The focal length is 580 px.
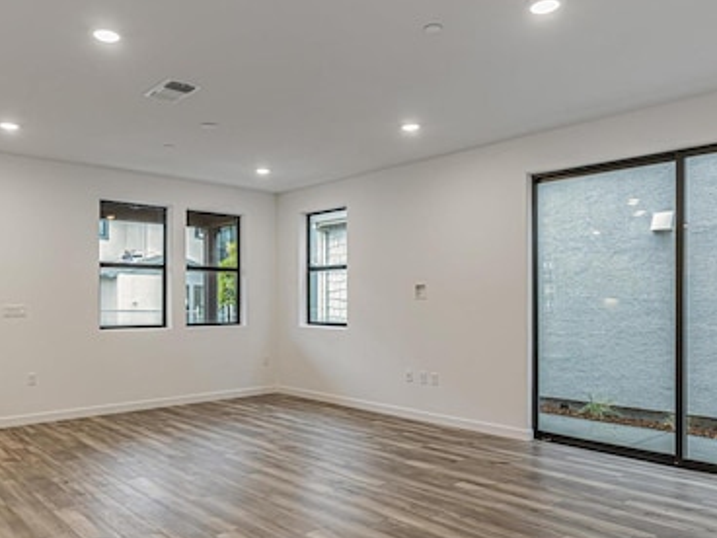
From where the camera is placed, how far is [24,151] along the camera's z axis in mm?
5558

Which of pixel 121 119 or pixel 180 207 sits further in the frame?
pixel 180 207

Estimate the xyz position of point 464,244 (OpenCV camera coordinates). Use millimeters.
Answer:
(1022, -233, 5892)

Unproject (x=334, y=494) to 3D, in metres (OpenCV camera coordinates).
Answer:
(-0.17, 1.46, 3.74)

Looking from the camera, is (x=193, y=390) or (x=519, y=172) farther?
(x=193, y=390)

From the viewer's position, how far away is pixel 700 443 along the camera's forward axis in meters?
4.54

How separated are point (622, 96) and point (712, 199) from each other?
1013 millimetres

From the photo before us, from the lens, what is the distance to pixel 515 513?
346 cm

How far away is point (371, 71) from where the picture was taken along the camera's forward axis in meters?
3.82

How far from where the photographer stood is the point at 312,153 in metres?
5.89

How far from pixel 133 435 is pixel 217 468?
4.77 feet

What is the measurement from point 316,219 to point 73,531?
205 inches

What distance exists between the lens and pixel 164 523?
3158mm

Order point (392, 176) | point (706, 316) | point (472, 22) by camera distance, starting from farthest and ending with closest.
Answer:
1. point (392, 176)
2. point (706, 316)
3. point (472, 22)

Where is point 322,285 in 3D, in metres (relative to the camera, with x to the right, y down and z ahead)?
(-0.49, 0.22, 7.55)

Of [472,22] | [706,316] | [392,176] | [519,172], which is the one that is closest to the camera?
[472,22]

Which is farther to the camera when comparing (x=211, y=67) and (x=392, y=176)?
(x=392, y=176)

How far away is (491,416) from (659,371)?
4.88 ft

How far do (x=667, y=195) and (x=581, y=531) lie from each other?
2.79m

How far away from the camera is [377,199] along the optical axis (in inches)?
265

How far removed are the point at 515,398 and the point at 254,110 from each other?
342cm

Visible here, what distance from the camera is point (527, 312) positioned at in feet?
17.7

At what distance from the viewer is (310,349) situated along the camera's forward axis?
7.44 metres
